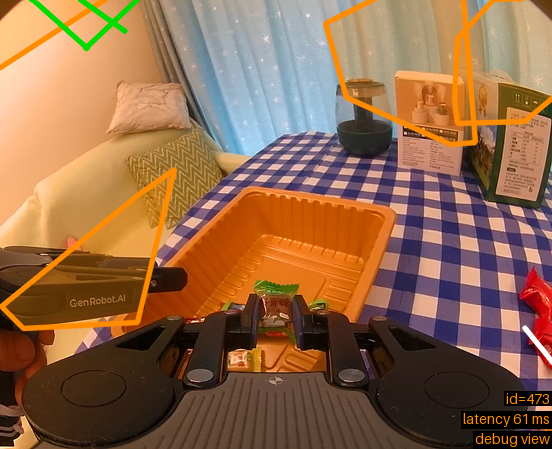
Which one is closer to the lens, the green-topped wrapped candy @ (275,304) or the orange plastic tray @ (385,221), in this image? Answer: The green-topped wrapped candy
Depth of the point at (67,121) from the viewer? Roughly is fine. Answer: 95 cm
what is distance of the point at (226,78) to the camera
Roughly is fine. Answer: 103 cm
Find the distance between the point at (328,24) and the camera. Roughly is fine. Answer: 58 cm
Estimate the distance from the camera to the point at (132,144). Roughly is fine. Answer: 107 cm
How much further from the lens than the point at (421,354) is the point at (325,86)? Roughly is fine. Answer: 71 cm
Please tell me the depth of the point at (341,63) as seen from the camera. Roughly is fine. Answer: 66 cm
